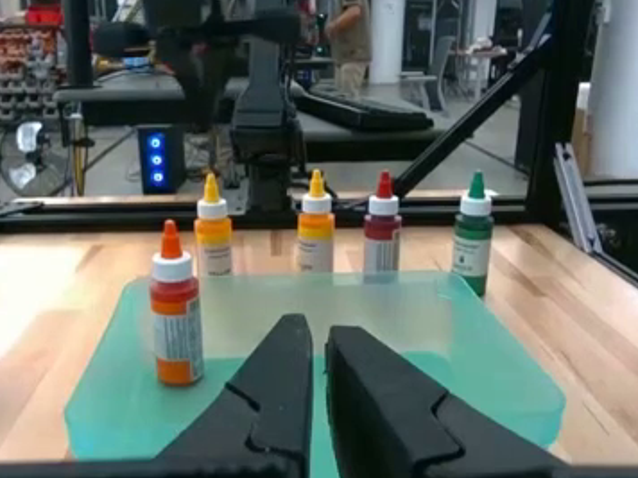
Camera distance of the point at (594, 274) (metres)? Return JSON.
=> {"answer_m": 0.652}
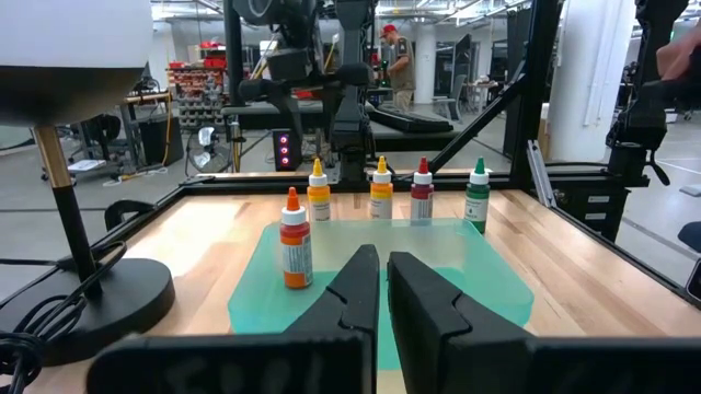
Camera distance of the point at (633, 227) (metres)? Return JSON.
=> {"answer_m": 2.370}
